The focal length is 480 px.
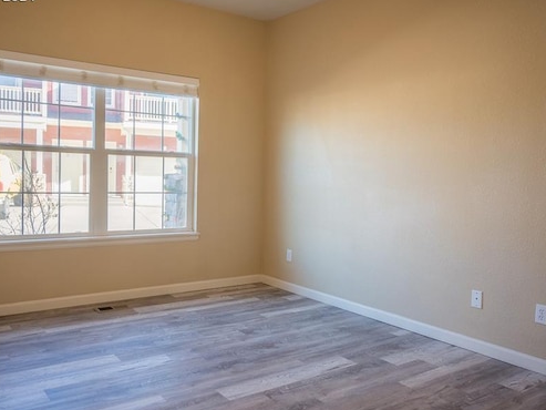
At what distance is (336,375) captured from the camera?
2805 millimetres

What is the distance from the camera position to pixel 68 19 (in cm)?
383

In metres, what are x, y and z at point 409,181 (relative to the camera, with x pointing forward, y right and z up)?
(3.67, 1.04, 0.18)

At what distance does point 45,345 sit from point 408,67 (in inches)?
128

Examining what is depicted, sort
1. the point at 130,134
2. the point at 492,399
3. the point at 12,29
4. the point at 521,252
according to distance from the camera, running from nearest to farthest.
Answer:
the point at 492,399 → the point at 521,252 → the point at 12,29 → the point at 130,134

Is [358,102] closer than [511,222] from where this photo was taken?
No

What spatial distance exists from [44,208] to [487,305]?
11.4 feet

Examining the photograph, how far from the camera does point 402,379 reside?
2.78 m

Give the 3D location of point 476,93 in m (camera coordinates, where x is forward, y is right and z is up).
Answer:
(3.23, 1.36, 0.75)

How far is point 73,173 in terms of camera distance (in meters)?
4.02

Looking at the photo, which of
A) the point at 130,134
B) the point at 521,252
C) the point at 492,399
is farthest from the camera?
the point at 130,134

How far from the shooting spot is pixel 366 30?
13.1 ft

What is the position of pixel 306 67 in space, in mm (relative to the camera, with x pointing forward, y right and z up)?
(4584, 318, 1328)

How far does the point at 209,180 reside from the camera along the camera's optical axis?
4.76 metres

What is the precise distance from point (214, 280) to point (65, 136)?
1.98 m

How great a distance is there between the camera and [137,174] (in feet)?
14.4

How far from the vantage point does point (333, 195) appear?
433 cm

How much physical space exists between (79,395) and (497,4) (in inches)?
133

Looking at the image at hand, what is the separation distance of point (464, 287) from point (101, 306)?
2.88m

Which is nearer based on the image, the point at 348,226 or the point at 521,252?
the point at 521,252

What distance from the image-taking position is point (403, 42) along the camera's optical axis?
3.69 metres

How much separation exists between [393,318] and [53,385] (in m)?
2.49

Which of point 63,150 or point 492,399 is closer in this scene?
point 492,399
